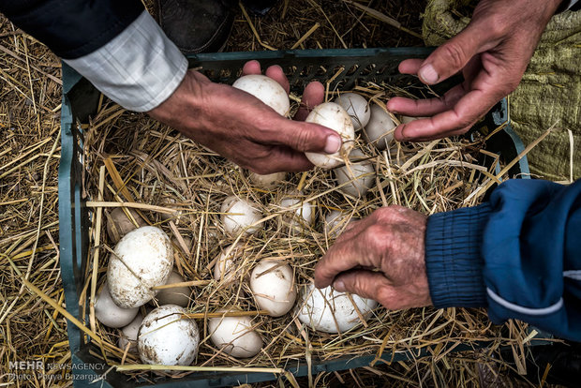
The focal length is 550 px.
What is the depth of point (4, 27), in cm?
70.2
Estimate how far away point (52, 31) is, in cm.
43.3
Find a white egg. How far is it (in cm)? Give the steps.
Pixel: (139, 266)
Opposite edges: (119, 305), (159, 229)
Apparent size = √((159 − 119)² + (305 − 229)²) = 86 px
Real size ≈ 8.6 cm
Distance from the camera = focal length × real size ÷ apparent size = 550 × 8.6 ÷ 86 = 55.0 cm
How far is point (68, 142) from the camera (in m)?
0.53
